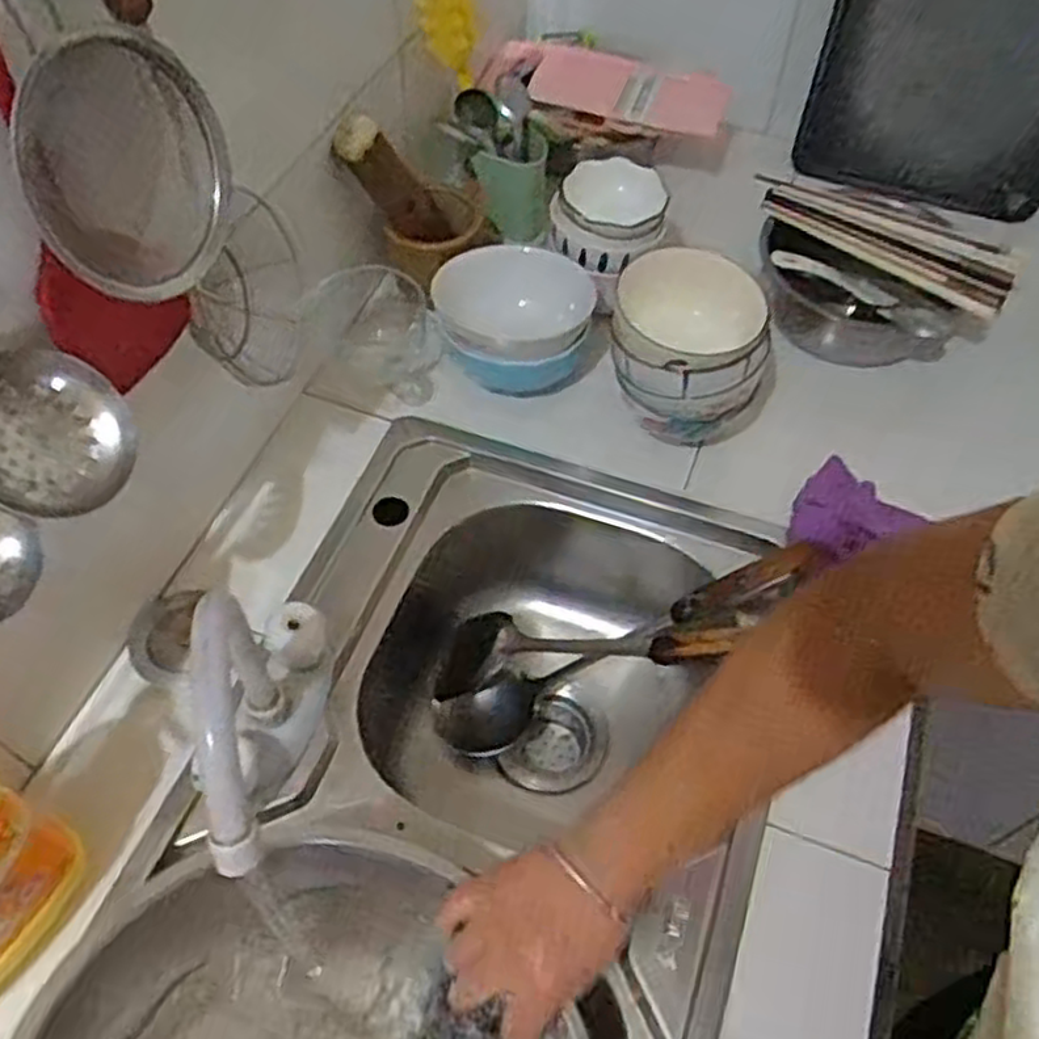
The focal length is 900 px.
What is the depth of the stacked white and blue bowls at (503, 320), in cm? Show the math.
Edge pixels: (430, 300), (597, 300)
Physical span ~ 15.5 cm
Span in pixels = 597 - 430 = 167 px
Depth = focal length * physical span / span in pixels = 900 * 15.5 / 167 = 83.5 cm
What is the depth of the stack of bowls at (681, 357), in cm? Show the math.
Edge pixels: (691, 247), (691, 446)
Physical span ~ 16.9 cm
Span in pixels = 446 - 247 = 199 px
Depth = focal length * physical span / span in pixels = 900 * 16.9 / 199 = 76.4 cm
